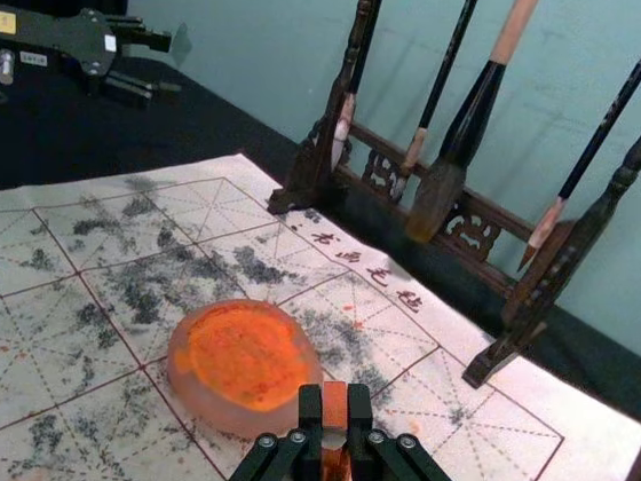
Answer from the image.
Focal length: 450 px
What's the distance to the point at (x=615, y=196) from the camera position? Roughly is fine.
The camera is 276 mm from the point at (x=615, y=196).
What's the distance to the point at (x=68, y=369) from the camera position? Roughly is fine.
The camera is 259 mm from the point at (x=68, y=369).
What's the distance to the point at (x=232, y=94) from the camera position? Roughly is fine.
The camera is 721 mm from the point at (x=232, y=94).
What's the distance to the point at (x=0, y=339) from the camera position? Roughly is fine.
The camera is 263 mm from the point at (x=0, y=339).
